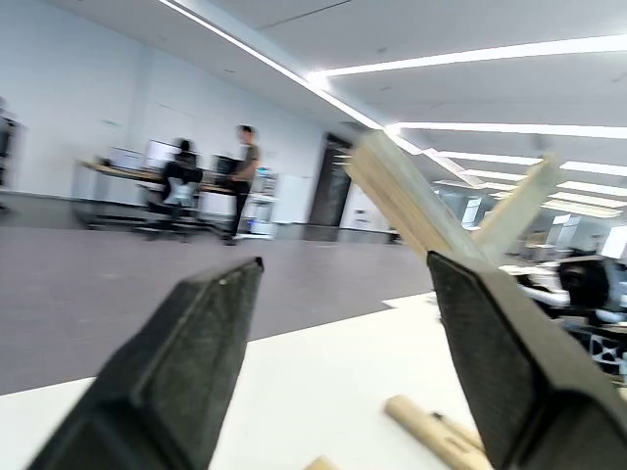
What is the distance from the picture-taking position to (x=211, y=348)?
0.066 m

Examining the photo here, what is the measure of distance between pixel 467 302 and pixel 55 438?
3.24 inches

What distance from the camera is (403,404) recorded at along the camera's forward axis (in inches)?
17.65

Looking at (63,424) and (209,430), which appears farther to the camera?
(209,430)

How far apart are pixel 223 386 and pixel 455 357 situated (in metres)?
0.061

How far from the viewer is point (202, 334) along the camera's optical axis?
2.47 inches

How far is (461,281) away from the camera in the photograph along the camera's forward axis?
7.4 centimetres

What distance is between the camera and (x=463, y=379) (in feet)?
0.248

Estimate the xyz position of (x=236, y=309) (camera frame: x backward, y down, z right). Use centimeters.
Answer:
(-8.0, 1.6, -2.6)

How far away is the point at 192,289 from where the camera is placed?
0.223 ft

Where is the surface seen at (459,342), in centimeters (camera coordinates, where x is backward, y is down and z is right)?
(-7.6, 2.4, 3.3)

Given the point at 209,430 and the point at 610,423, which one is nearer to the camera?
the point at 610,423

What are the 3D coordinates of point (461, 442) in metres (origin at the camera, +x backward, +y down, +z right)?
(-0.398, 0.257, 0.174)

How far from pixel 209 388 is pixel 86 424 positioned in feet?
0.075

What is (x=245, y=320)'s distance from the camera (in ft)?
0.288

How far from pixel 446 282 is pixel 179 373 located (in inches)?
2.69

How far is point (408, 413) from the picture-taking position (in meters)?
0.436

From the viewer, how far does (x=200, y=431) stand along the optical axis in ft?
0.215

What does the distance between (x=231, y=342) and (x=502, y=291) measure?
66mm

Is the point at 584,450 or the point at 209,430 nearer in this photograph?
the point at 584,450
